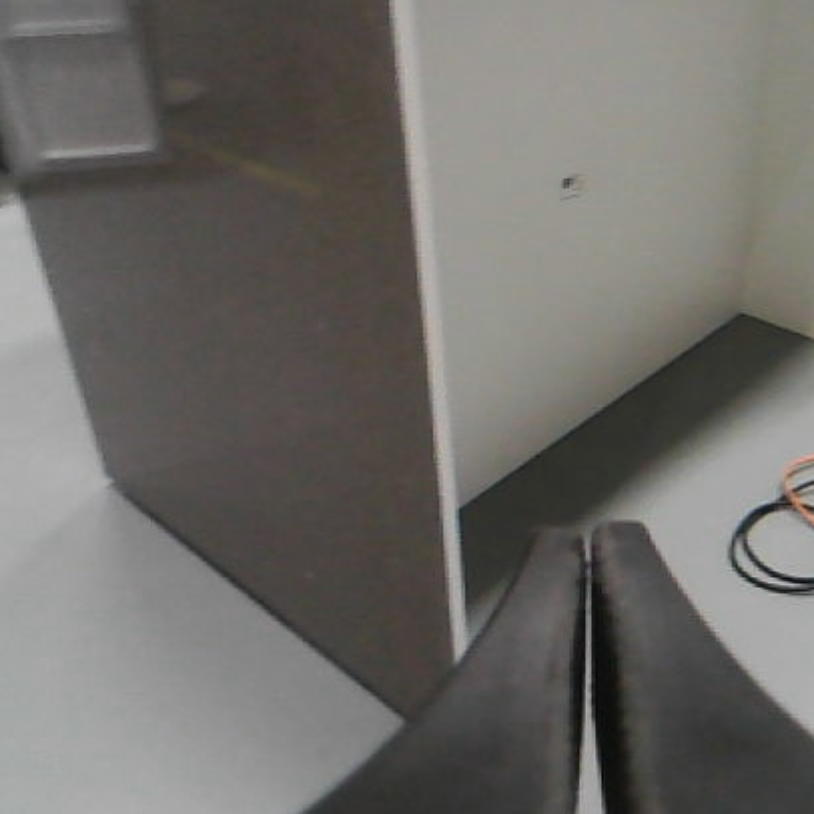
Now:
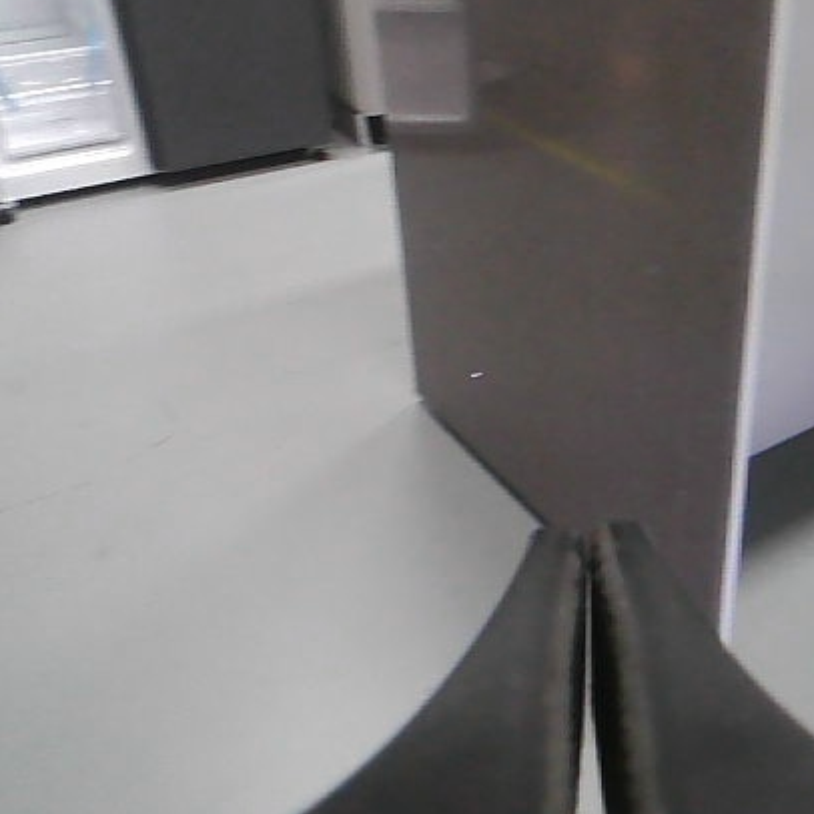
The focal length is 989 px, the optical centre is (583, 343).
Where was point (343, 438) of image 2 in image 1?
[17, 542]
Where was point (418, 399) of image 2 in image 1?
[107, 482]
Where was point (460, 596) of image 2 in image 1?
[166, 711]
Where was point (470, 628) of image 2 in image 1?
[180, 747]
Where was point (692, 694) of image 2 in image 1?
on the gripper
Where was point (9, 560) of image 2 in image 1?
out of view
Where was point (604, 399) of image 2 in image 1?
[300, 468]
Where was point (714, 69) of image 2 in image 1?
[344, 106]
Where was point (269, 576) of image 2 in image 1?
out of view
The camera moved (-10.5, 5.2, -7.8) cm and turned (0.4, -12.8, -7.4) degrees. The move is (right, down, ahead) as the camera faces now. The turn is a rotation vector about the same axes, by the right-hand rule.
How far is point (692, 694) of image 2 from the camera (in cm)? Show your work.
Same point in image 1: it moves with the camera, so can't triangulate
Estimated depth ≈ 8.0 cm
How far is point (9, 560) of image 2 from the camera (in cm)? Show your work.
Same point in image 1: out of view, so can't triangulate
Estimated depth ≈ 141.0 cm
